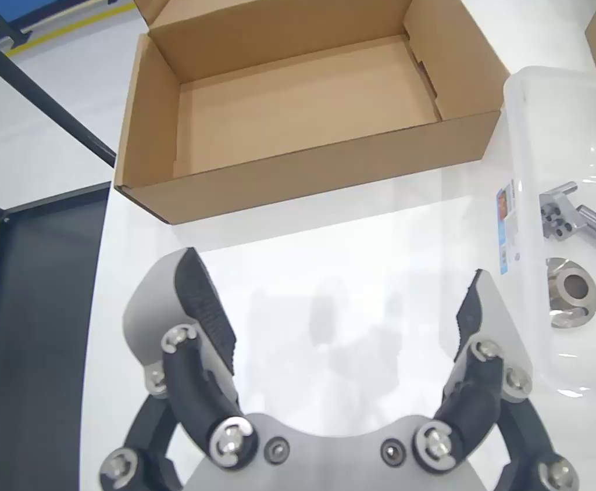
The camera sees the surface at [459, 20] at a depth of 243 mm.
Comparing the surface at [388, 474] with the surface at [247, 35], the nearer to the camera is the surface at [388, 474].
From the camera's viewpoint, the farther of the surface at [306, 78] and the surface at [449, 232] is the surface at [306, 78].
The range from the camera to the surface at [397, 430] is 58 mm.
